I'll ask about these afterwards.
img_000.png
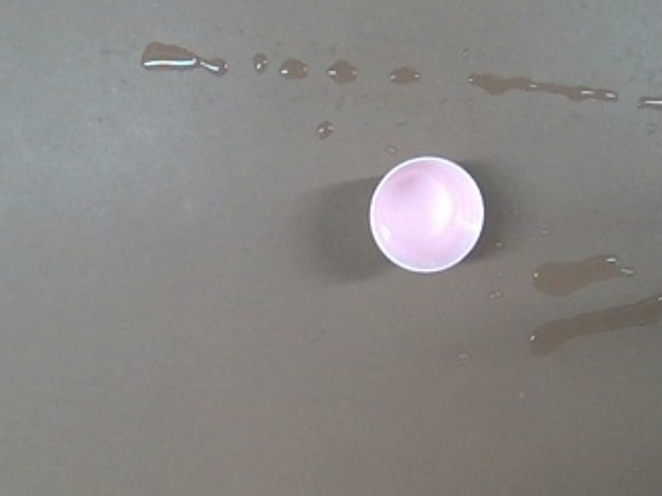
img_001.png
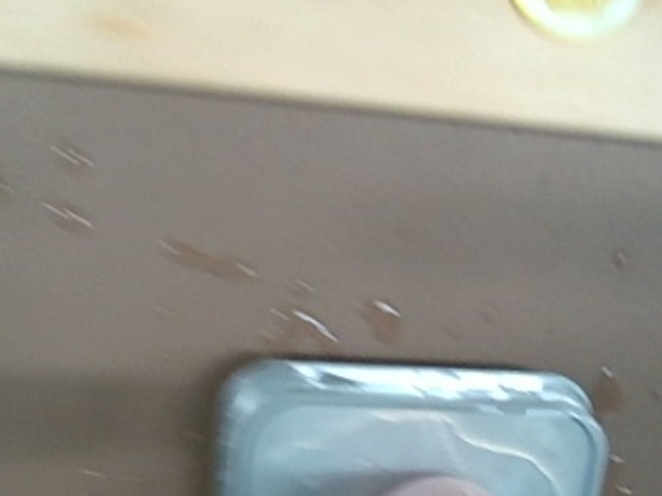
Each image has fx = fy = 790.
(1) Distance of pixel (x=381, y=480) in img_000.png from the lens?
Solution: Approx. 63.9 centimeters.
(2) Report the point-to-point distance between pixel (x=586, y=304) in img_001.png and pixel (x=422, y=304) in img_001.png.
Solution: Approx. 7.1 centimeters.
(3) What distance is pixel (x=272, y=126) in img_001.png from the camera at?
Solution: Approx. 29.3 centimeters.
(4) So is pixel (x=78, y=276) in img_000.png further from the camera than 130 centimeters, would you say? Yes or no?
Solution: No.
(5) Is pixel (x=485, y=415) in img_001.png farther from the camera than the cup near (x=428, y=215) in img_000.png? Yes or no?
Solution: No.
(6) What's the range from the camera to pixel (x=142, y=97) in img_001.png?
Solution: Approx. 28.3 centimeters.
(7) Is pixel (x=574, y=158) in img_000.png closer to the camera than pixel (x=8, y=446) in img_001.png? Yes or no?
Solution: No.
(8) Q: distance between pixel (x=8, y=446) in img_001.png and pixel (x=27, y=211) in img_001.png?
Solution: Approx. 9.1 centimeters.
